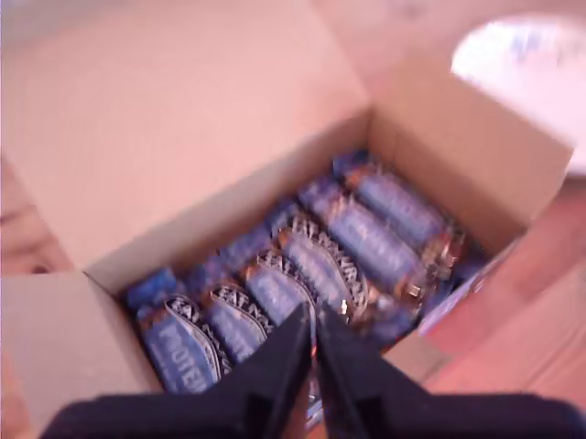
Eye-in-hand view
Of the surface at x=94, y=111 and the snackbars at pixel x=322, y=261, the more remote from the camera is the snackbars at pixel x=322, y=261.
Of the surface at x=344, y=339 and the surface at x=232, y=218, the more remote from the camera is the surface at x=232, y=218.
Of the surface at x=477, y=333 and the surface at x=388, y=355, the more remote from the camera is the surface at x=477, y=333.
